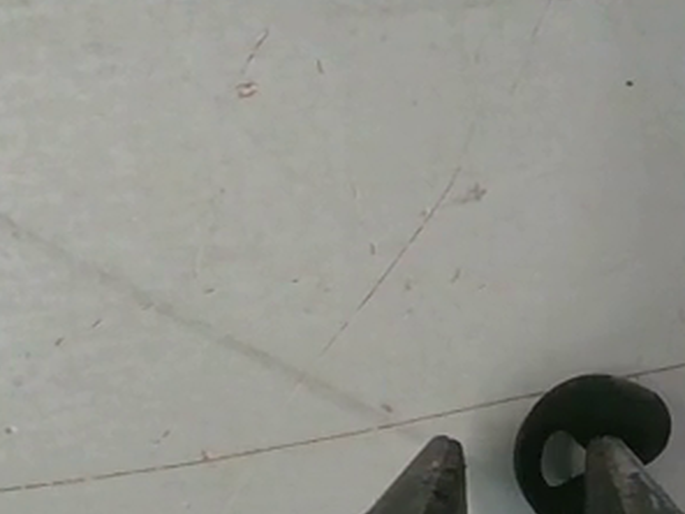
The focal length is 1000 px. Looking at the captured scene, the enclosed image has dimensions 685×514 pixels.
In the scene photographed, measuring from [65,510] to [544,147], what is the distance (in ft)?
0.304

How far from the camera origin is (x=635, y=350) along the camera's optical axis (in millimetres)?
155

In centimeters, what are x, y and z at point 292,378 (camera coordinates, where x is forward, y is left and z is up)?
(15.8, 0.7, -1.9)

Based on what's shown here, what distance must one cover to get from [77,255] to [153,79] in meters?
0.028

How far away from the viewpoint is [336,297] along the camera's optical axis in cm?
15.6

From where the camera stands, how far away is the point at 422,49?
0.152m

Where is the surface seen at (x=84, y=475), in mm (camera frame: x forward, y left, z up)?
(160, 39, -34)

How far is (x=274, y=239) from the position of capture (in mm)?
156

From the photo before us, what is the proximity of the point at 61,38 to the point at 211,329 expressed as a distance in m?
0.047

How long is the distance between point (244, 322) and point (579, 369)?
5.3 cm

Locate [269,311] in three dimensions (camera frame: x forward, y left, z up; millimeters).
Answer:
(157, 10, -9)

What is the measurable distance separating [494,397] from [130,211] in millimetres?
62

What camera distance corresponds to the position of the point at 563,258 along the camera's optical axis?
0.507ft

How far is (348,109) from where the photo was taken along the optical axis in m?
0.154

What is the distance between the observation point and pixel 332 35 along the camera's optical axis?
0.153 meters

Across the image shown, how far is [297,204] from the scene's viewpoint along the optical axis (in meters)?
0.155

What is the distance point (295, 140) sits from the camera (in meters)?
0.154

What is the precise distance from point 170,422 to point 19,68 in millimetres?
56
